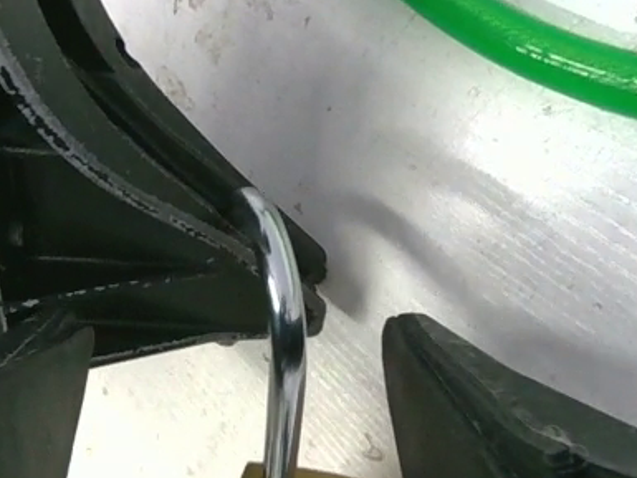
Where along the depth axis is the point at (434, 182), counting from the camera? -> 17.8 centimeters.
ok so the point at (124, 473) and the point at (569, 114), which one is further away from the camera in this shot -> The point at (124, 473).
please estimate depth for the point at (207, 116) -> 22.8 centimeters.
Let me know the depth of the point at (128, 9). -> 24.8 centimeters.
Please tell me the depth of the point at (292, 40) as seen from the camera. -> 20.1 centimeters.
